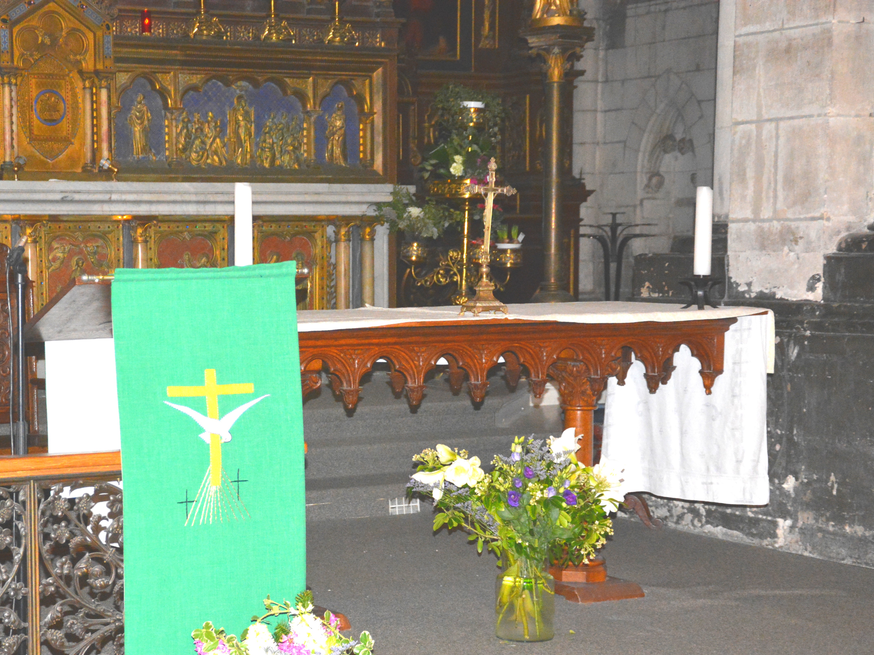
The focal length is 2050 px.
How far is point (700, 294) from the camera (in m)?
7.221
